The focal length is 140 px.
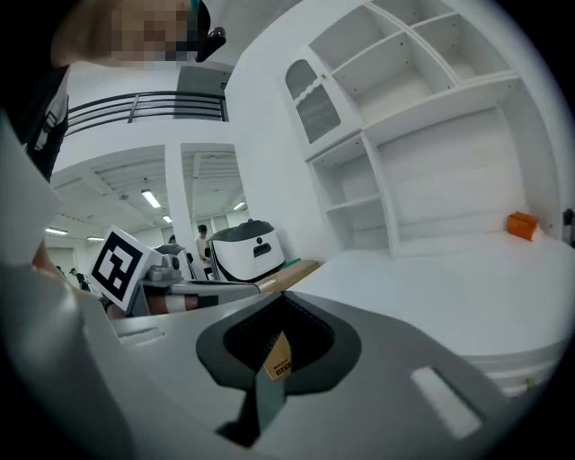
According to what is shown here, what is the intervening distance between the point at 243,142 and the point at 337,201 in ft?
4.68

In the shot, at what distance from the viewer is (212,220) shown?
16.068 ft

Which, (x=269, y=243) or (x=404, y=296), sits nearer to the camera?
(x=404, y=296)

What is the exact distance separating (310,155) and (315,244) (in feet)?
2.04

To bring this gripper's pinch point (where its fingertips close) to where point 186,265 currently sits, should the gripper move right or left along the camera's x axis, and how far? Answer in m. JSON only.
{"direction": "left", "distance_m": 0.649}

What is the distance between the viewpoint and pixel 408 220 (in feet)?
1.65

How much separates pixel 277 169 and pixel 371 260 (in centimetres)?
99.1

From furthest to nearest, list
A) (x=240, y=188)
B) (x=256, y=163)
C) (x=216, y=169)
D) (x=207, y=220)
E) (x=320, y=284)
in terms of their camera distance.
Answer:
1. (x=207, y=220)
2. (x=240, y=188)
3. (x=216, y=169)
4. (x=256, y=163)
5. (x=320, y=284)

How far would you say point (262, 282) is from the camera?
0.75 meters

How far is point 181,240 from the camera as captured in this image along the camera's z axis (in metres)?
1.24

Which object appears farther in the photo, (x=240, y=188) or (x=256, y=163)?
(x=240, y=188)

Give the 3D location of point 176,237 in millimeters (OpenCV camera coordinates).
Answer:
(-1181, 101, 1219)

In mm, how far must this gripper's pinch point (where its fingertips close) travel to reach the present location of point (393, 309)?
288

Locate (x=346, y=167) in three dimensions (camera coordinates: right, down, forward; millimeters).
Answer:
(329, -337, 682)

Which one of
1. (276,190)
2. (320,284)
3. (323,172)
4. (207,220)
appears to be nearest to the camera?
(320,284)

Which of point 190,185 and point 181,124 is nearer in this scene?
point 181,124

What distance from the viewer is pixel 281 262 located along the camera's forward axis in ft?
3.55

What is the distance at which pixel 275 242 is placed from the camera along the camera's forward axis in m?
1.09

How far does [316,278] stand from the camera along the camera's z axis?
479 millimetres

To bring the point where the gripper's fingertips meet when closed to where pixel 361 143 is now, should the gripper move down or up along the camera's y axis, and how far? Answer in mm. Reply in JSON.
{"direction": "up", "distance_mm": 396}

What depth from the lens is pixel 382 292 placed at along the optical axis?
288mm

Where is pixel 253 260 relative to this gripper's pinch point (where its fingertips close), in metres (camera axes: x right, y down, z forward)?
(-0.227, 0.179, 0.824)

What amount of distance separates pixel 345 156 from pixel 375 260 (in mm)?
492

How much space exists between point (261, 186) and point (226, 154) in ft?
4.25

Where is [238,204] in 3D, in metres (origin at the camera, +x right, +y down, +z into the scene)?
(-1.847, -0.911, 4.978)

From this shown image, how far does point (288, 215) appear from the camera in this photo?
44.85 inches

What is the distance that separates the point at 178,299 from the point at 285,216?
109.3 centimetres
